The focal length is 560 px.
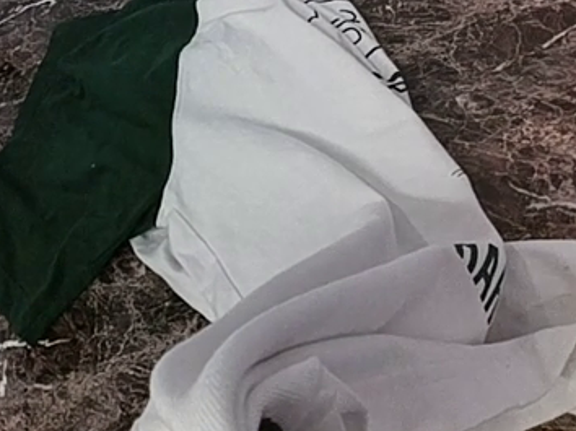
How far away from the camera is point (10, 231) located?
1.370 ft

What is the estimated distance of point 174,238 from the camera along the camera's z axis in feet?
1.13

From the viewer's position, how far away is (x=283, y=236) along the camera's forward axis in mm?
315

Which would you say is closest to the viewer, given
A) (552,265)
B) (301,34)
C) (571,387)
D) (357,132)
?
(571,387)

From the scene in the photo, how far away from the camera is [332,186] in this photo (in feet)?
1.02

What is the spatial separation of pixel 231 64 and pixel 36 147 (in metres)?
0.20

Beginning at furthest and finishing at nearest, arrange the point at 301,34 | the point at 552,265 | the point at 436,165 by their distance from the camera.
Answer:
the point at 301,34 > the point at 436,165 > the point at 552,265

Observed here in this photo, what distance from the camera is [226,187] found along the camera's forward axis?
13.41 inches

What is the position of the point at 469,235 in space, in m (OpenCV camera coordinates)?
(0.090, 0.011, 0.269)

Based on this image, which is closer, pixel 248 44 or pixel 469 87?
pixel 469 87

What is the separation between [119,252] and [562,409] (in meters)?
0.29

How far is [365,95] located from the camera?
13.00 inches

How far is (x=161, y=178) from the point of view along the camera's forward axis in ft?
1.19

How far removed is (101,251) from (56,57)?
24.2 centimetres

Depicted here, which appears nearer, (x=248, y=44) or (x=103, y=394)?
(x=103, y=394)

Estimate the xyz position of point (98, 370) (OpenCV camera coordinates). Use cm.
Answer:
(-12.2, 10.3, 34.1)

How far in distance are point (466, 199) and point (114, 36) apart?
326mm

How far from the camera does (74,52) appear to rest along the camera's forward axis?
0.47m

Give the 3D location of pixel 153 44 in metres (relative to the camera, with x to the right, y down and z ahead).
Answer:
(-0.106, -0.135, 0.418)

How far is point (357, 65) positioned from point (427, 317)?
212mm

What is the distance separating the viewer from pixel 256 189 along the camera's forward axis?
333 millimetres

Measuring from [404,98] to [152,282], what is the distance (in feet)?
0.65

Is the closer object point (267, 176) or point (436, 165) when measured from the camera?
point (436, 165)
